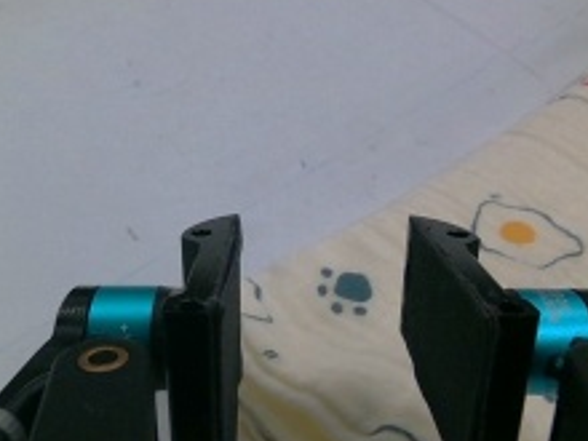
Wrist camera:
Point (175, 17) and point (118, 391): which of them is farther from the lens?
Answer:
point (175, 17)
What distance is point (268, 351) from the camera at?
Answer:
~11.8 centimetres
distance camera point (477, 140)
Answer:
~23.4 centimetres
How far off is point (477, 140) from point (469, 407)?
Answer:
~17.6 centimetres
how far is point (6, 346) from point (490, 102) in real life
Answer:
~20.8 centimetres
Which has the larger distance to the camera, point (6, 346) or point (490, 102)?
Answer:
point (490, 102)
